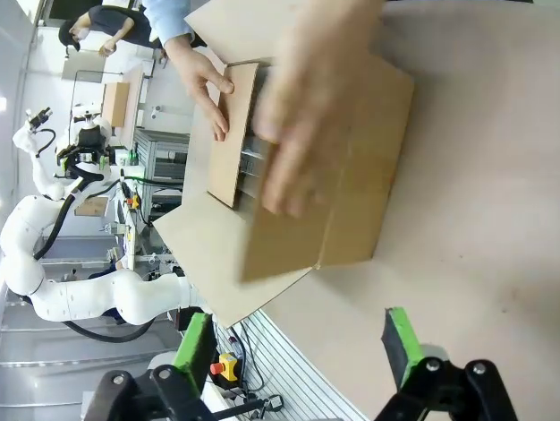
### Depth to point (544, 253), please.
9.3 inches

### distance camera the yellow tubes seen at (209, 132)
can't see any yellow tubes

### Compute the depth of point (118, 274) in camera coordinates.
32.6 inches

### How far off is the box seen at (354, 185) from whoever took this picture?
13.9 inches

